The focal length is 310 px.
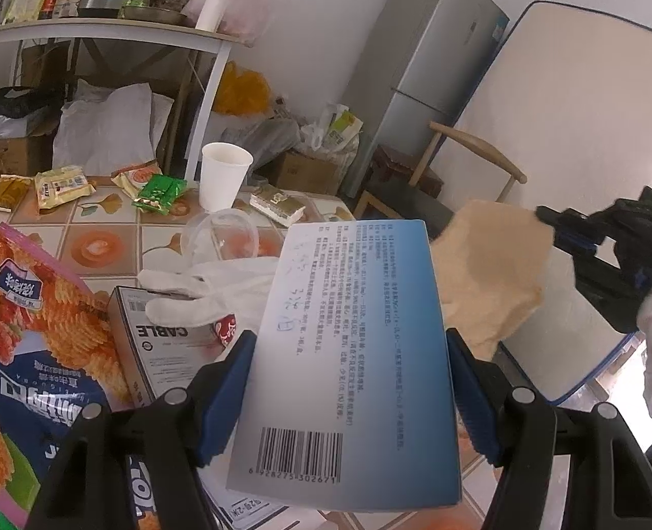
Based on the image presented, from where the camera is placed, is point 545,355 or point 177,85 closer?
point 545,355

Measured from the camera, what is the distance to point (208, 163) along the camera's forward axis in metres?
0.373

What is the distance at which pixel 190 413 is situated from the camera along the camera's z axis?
0.075 metres

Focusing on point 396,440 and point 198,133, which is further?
point 198,133

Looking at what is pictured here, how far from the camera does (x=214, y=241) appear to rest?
14.63 inches

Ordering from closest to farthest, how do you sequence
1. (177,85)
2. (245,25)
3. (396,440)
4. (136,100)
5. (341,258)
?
(396,440)
(341,258)
(245,25)
(136,100)
(177,85)

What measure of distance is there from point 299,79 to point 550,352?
2150 mm

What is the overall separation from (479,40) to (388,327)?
2069 millimetres

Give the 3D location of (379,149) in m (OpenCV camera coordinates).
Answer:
(0.267, -0.583, 1.499)

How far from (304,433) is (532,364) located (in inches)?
55.35

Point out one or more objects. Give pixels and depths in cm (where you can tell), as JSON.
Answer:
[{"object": "crumpled beige paper", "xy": [492, 273], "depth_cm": 21.5}, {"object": "clear plastic lid", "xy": [227, 238]}, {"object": "chair", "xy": [480, 149], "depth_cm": 103.2}, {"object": "tiled table", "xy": [94, 248], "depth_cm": 27.7}, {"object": "fridge", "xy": [421, 69], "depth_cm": 145.3}, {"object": "cluttered shelf", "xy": [94, 33]}]

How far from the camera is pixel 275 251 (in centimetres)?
40.5

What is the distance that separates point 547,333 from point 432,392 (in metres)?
1.340

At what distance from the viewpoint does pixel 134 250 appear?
30.2cm

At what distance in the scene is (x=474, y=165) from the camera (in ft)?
4.868

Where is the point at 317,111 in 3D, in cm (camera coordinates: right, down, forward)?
(-7.8, -108.9, 205.1)

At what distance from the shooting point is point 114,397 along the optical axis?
146 millimetres

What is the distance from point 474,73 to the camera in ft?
4.957
